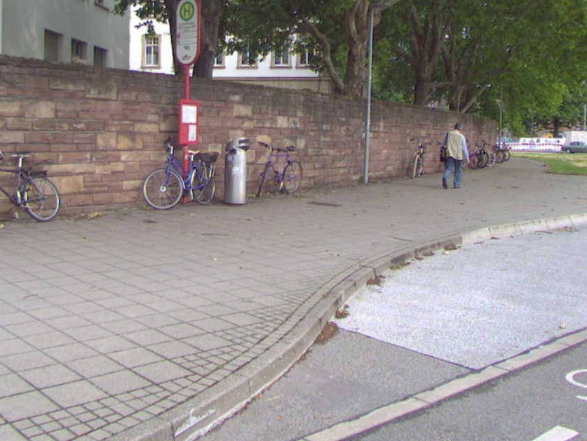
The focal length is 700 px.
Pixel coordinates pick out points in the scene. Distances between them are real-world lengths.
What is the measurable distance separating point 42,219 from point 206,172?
343 centimetres

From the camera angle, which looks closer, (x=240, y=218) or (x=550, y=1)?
(x=240, y=218)

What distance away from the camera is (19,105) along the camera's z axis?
9405 mm

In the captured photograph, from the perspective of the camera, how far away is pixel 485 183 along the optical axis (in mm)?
19873

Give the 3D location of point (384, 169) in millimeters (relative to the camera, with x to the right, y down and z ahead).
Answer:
(2550, -1419, 20289)

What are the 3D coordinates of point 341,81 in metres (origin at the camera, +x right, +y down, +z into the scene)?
(1.37, -3.88, 20.15)

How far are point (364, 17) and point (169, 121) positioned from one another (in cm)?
979

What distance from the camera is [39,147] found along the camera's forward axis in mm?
9789

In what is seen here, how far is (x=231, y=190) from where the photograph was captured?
12313 mm

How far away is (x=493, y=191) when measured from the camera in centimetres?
1740

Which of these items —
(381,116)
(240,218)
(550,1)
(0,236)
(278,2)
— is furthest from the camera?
(550,1)

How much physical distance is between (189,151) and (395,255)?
4.93 meters

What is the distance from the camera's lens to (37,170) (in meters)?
9.55

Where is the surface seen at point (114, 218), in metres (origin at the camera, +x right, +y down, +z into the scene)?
(-2.63, -0.01, 10.02)

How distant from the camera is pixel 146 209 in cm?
1121

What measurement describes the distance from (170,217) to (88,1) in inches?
606

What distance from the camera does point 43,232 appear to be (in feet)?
28.1

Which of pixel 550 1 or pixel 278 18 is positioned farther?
pixel 550 1

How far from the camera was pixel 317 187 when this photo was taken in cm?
1625

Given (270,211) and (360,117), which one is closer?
(270,211)

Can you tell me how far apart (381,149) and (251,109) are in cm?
665

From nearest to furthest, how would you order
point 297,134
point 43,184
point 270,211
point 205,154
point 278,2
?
1. point 43,184
2. point 270,211
3. point 205,154
4. point 297,134
5. point 278,2

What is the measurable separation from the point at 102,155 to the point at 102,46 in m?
15.4
